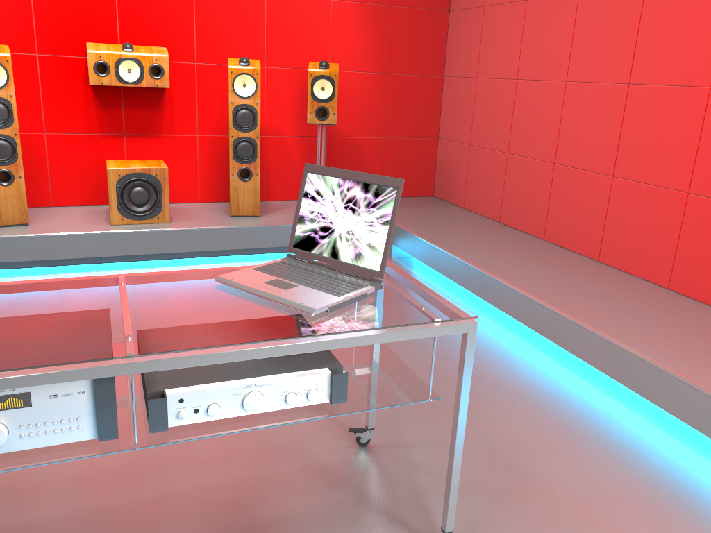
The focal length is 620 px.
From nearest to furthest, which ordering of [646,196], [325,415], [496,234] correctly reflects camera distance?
1. [325,415]
2. [646,196]
3. [496,234]

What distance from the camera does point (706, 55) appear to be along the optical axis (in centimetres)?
288

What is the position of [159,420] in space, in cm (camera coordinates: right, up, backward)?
(-40, -32, -126)

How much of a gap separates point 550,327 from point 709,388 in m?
0.79

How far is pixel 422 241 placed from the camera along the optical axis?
392 centimetres

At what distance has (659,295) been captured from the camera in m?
3.07

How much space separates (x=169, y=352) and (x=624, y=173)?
116 inches

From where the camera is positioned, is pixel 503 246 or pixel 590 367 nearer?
pixel 590 367

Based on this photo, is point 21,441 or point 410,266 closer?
point 21,441

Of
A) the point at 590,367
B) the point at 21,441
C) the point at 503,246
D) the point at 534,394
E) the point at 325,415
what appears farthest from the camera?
the point at 503,246

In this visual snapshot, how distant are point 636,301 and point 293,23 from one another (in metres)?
3.07

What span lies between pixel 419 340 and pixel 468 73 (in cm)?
259

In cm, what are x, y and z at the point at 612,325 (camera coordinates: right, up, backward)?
(110, -25, -265)

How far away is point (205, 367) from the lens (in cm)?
139

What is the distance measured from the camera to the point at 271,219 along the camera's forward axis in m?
4.23

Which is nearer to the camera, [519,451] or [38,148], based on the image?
[519,451]

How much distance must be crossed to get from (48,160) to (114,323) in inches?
133

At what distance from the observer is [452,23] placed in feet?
16.1

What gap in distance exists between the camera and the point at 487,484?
1.96 metres

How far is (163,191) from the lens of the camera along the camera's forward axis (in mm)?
3915

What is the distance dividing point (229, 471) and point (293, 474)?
203mm

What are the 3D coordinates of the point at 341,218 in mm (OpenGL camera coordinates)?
(-39, 131, -1674)

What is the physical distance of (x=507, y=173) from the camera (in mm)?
4359
